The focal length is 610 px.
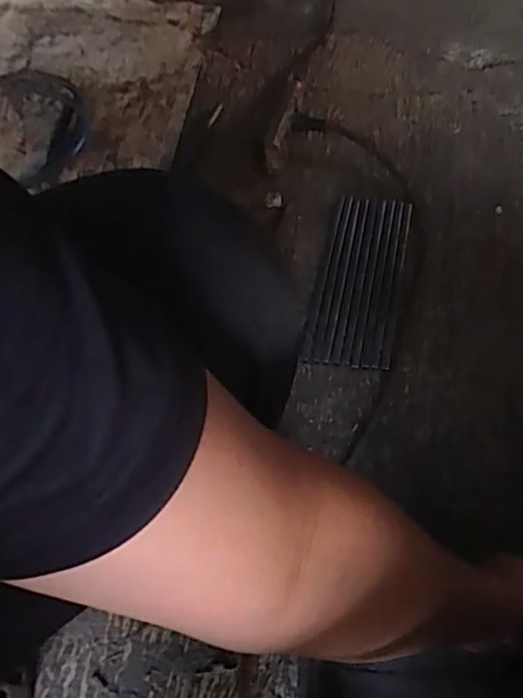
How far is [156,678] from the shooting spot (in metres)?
0.59

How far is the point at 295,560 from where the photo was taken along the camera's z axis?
262mm

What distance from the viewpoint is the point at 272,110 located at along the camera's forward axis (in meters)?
0.95

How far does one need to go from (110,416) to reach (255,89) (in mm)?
915

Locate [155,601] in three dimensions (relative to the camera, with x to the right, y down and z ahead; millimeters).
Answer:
(-43, 102, 241)

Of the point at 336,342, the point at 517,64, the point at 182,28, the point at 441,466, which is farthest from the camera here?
the point at 182,28

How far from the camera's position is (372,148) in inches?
37.19

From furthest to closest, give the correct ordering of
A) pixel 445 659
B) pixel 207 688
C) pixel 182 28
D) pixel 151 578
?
pixel 182 28
pixel 207 688
pixel 445 659
pixel 151 578

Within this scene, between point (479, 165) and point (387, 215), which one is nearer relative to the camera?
point (387, 215)

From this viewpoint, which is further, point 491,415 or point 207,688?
point 491,415

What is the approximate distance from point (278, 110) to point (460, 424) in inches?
21.32

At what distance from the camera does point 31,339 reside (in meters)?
0.18

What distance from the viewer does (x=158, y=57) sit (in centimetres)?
111.8

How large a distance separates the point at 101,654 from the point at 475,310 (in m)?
0.59

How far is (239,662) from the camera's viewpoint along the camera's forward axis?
1.918 feet

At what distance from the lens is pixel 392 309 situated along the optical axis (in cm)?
77.3

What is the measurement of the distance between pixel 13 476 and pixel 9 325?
0.05 meters

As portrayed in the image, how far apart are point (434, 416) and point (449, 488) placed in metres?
0.09

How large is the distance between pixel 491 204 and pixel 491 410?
1.045ft

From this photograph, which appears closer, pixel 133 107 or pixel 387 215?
pixel 387 215

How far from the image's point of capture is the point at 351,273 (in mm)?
816

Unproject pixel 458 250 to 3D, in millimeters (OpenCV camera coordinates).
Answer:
(270, -132, 828)

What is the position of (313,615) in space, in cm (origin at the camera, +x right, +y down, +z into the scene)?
(2.4, 12.7, 27.6)
